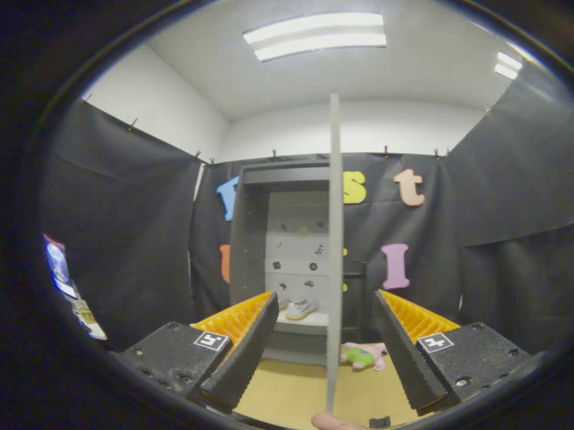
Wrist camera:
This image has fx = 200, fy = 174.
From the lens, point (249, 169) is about 0.76 m away.
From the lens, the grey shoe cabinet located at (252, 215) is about 0.83 m away.
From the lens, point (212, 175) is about 1.46 m away.
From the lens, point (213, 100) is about 1.96 m away.
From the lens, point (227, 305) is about 1.09 m away.
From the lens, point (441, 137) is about 1.24 m away.
